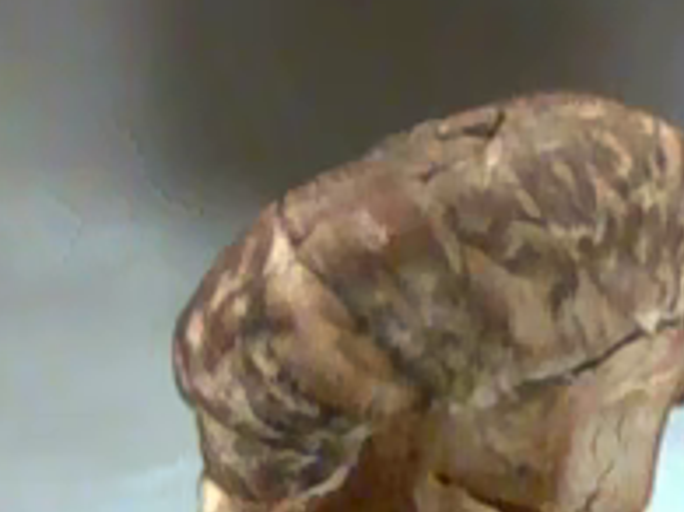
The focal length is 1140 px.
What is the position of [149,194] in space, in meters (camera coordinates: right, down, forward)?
(-0.022, -0.007, 0.137)

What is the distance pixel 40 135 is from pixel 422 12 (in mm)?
47

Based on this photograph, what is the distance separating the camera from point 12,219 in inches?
5.47

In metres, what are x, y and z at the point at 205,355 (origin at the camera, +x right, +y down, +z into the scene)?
(-0.011, 0.008, 0.096)

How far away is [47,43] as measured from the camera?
0.134 metres

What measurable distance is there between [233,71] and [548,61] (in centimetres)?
3.7

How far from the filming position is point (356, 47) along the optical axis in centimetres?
13.2

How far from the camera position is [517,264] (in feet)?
0.284

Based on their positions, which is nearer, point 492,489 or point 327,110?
point 492,489

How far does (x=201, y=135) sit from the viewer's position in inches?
5.32

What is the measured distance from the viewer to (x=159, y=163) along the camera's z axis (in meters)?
0.136

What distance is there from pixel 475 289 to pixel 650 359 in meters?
0.017

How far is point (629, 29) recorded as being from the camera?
0.129 meters

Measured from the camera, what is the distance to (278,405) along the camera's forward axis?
0.091m

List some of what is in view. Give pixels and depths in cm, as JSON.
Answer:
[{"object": "small brownish food scrap", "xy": [447, 391], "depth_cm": 8.7}]

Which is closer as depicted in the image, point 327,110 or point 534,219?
point 534,219

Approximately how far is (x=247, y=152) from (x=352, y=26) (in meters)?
0.019
